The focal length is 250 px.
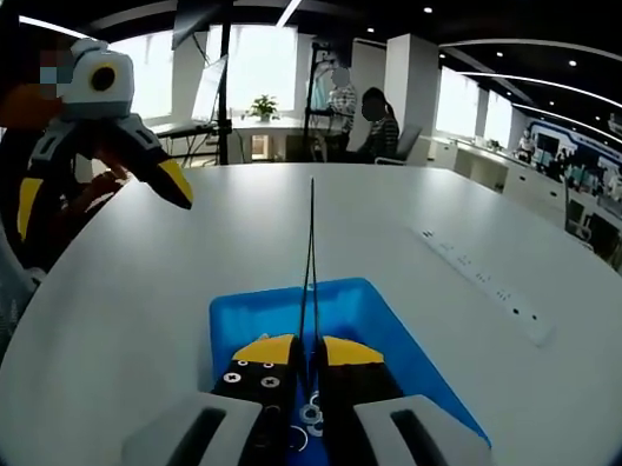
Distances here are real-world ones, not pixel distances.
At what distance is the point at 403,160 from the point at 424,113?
2.476m

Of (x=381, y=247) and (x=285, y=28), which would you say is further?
(x=285, y=28)

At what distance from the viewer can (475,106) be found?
423.9cm

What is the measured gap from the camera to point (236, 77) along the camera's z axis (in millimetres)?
3401

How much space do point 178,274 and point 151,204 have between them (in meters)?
0.255

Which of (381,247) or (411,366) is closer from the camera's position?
(411,366)

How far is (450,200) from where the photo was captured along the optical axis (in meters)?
0.568

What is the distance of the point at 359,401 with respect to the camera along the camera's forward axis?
61mm

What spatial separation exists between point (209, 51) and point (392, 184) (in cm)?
421.0

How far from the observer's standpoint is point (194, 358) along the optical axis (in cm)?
16.6

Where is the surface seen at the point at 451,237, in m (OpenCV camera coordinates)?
(0.245, 0.009, 0.385)

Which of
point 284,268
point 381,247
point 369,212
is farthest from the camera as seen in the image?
point 369,212

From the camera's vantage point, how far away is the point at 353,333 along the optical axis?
0.198 m

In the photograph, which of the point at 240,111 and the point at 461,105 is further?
the point at 461,105

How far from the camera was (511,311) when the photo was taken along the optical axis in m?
0.221

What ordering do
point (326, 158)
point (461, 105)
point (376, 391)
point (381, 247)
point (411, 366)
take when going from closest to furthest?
point (376, 391)
point (411, 366)
point (381, 247)
point (326, 158)
point (461, 105)

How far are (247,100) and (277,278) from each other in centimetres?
417.8

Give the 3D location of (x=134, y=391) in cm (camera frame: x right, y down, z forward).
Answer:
(-13.1, 12.1, 12.3)

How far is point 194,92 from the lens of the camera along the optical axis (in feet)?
11.128

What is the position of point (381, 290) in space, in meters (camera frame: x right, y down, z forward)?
(0.077, 0.063, 0.261)

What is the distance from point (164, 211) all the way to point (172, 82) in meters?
4.295

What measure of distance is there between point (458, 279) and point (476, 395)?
0.171 m

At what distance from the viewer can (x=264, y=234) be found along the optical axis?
0.351 meters
